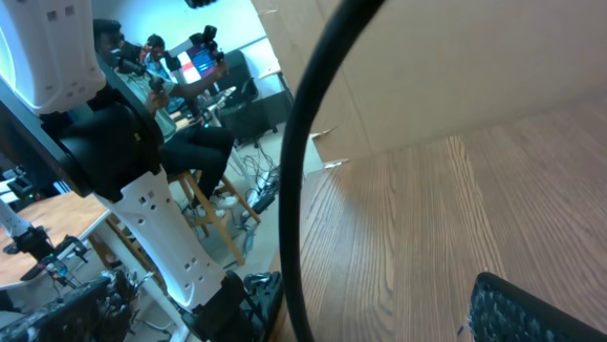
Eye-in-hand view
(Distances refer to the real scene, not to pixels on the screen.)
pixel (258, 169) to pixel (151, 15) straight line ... 2076 mm.
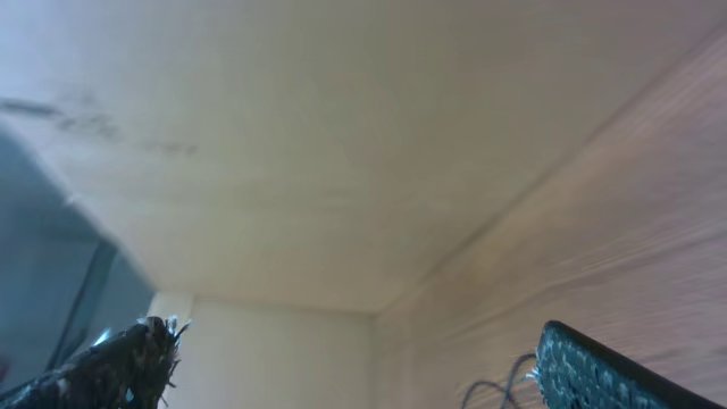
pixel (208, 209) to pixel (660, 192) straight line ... 672 mm.
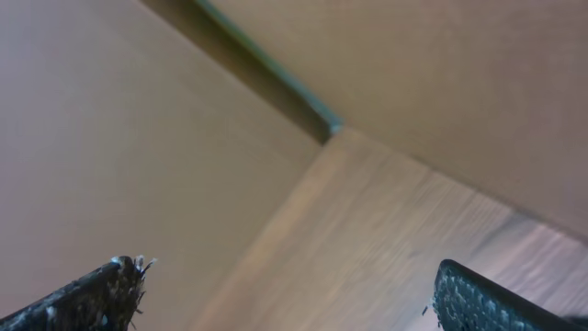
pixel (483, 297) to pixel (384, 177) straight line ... 449 mm.
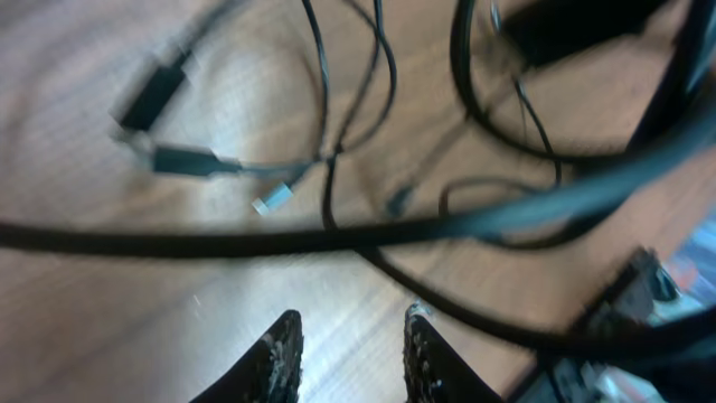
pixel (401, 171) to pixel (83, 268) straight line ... 244 mm.
